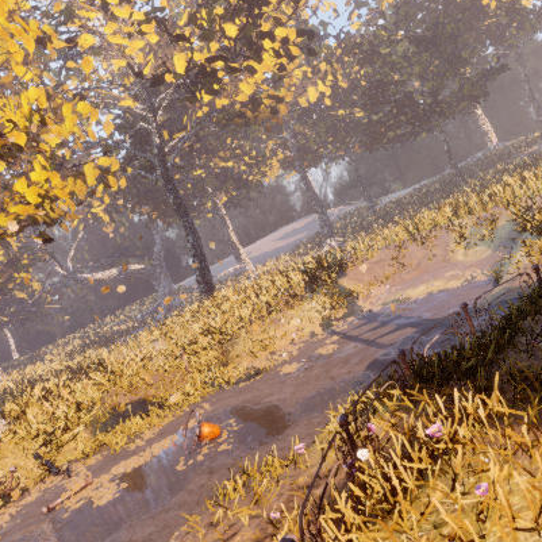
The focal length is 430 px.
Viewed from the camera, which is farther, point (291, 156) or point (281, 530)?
point (291, 156)

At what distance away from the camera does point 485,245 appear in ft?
58.0

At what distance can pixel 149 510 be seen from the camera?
26.6 ft

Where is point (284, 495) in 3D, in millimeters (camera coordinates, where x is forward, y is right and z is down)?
(6123, 213, 3275)

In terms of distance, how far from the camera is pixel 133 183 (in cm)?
4828

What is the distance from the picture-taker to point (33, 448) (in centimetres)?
1390

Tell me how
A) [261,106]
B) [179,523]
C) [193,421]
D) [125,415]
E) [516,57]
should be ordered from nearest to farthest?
1. [179,523]
2. [193,421]
3. [125,415]
4. [261,106]
5. [516,57]

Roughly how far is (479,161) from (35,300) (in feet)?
231

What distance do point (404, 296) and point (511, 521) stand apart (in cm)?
1442

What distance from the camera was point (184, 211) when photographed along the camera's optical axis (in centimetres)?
3108

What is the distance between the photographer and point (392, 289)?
1833 centimetres

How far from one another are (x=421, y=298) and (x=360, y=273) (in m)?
4.97

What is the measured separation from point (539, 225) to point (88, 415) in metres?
15.4

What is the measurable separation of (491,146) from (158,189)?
4456 centimetres

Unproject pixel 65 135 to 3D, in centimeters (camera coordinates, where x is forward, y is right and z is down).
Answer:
(1601, -696, -458)

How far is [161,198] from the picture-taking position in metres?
51.8

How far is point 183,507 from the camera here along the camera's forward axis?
25.1ft

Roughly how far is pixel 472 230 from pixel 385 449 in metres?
16.0

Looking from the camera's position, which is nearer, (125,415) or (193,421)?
(193,421)

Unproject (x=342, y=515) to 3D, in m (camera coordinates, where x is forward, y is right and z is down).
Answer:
(4.26, 0.75, 2.53)

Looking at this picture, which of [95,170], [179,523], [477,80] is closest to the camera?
[179,523]

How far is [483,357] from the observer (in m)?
6.09

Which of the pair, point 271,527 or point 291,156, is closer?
point 271,527
